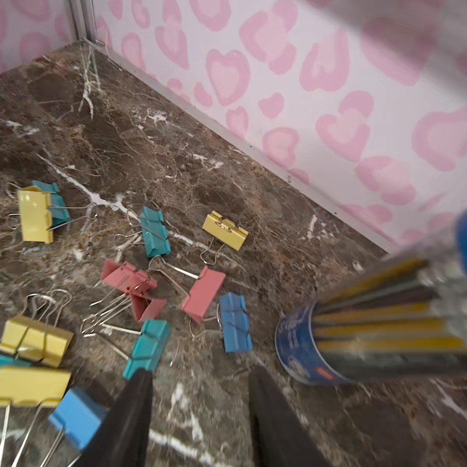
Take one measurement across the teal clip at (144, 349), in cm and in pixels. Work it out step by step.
Actual size ≈ 2.7 cm
Edges: (134, 345), (161, 355)
Size in pixels = √((161 − 134)² + (355 − 345)²) = 29 px
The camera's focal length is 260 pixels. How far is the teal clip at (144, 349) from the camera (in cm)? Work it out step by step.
Depth = focal length × actual size / size in pixels = 260 × 2.7 / 29 = 24.2 cm
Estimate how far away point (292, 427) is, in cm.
6.6
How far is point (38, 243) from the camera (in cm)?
27.8
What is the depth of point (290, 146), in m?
0.384
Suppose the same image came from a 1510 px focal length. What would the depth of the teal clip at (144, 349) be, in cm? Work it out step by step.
Depth = focal length × actual size / size in pixels = 1510 × 2.7 / 29 = 140.6 cm
